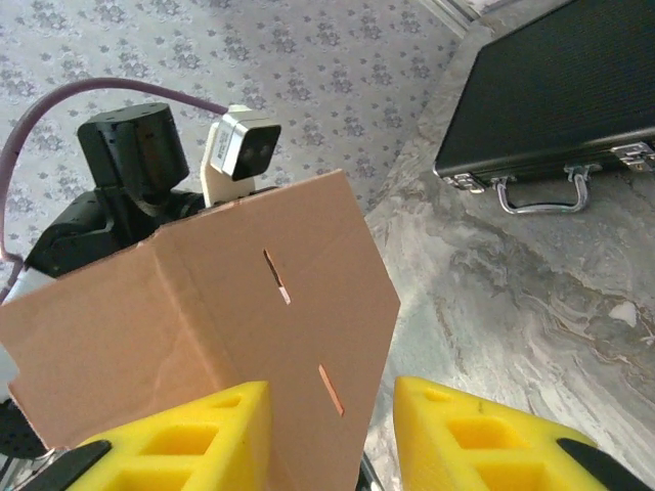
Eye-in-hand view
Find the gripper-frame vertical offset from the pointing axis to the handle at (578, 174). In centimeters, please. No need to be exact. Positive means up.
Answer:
-3
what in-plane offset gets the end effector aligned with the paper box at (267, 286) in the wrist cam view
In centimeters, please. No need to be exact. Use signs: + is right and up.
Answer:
(-2, 0)
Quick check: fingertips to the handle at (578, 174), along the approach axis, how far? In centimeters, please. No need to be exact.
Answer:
30
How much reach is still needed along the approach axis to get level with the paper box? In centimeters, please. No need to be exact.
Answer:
5
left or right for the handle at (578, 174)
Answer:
right
